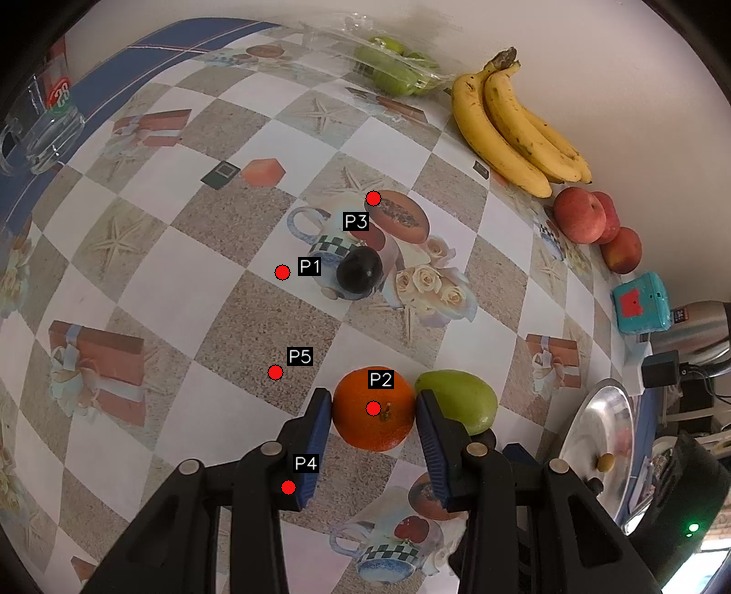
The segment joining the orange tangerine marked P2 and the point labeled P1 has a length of 4 in.
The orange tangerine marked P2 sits 4 in from the camera.
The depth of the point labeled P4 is 3 in.
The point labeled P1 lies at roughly 6 in from the camera.
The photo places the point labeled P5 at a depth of 6 in.
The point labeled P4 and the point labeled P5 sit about 3 in from each other.
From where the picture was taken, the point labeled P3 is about 8 in away.
